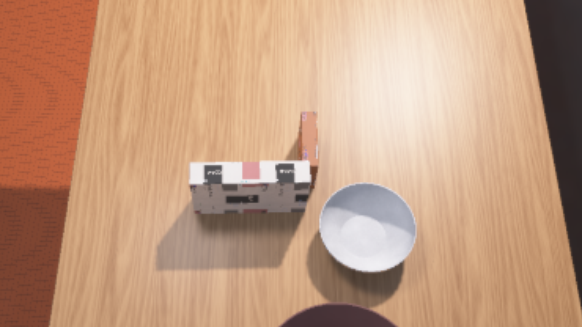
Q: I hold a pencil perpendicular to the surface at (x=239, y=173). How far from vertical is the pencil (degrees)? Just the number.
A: 0
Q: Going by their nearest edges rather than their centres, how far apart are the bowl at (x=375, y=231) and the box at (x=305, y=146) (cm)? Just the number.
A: 4.1
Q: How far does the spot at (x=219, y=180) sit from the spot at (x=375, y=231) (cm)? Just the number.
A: 27.4
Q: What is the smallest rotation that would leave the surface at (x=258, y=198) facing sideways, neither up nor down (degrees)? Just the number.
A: 0
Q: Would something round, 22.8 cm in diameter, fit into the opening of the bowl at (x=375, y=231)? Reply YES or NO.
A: NO
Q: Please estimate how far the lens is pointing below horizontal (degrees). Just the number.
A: 61
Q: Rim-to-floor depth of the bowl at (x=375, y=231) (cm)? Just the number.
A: 4.3
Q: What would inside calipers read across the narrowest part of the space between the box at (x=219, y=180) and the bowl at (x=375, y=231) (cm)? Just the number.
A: 2.7
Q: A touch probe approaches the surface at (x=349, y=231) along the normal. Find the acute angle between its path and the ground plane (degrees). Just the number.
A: 88
